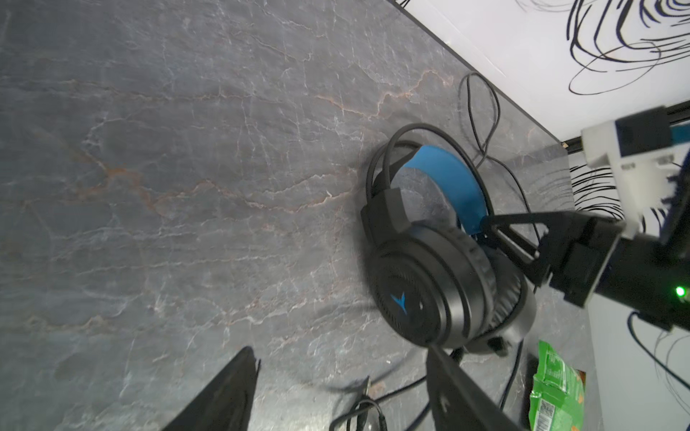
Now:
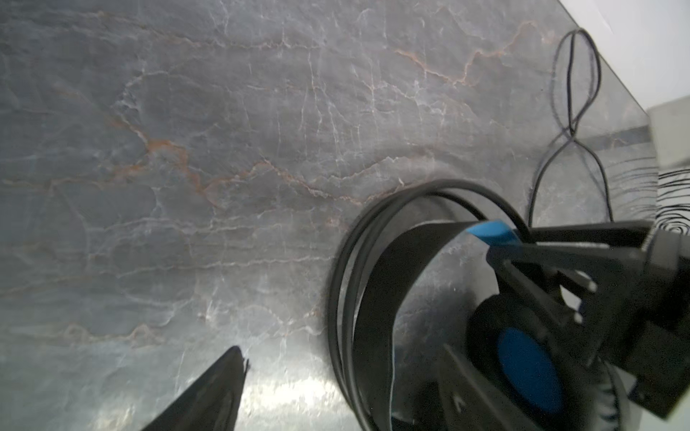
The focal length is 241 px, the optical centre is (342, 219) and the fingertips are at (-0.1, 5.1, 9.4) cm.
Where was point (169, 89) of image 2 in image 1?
[125, 130]
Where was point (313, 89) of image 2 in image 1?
[246, 126]
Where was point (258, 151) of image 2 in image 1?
[200, 174]
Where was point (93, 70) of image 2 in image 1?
[64, 120]
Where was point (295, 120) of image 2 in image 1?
[232, 149]
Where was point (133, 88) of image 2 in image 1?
[96, 131]
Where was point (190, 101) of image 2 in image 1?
[143, 138]
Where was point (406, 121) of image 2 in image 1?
[329, 147]
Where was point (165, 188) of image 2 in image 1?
[120, 204]
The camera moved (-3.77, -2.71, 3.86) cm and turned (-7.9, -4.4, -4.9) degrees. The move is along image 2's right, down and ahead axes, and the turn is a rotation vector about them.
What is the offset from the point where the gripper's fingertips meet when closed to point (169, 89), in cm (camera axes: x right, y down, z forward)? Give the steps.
Match in image 1: (125, 130)
Lens distortion: small
Corrected for the turn = (125, 130) rotated by (7.9, 4.4, 4.9) degrees = (153, 79)
Shift in x = 153 - 169 = -16 px
Pixels from centre = 153 - 342 = -189 px
Depth = (focal length × move right - pixels from centre × move ahead) / shift = (241 × (-3.77) - (-189) × 3.86) / (-16) = (-908.57 - (-729.54)) / (-16) = -179.03 / (-16) = 11.2 cm
Right of the camera ≈ -8.1 cm
Down from the camera ≈ -5.7 cm
Offset = (right, down, depth) - fingertips = (-8.1, -5.7, 11.2) - (-0.1, 5.1, 9.4) = (-8.0, -10.8, 1.8) cm
Between the fingers? no
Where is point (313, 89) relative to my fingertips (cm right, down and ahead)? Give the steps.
Match in image 1: (246, 126)
Lens distortion: small
Corrected for the turn = (246, 126) rotated by (7.9, 4.4, 4.9) degrees = (271, 81)
Shift in x = 271 - 313 = -42 px
Pixels from centre = 271 - 342 = -71 px
Depth = (focal length × move right - pixels from centre × move ahead) / shift = (241 × (-3.77) - (-71) × 3.86) / (-42) = (-908.57 - (-274.06)) / (-42) = -634.51 / (-42) = 15.1 cm
Right of the camera ≈ -1.8 cm
Down from the camera ≈ -7.6 cm
Offset = (right, down, depth) - fingertips = (-1.8, -7.6, 15.1) - (-0.1, 5.1, 9.4) = (-1.7, -12.7, 5.7) cm
Between the fingers? no
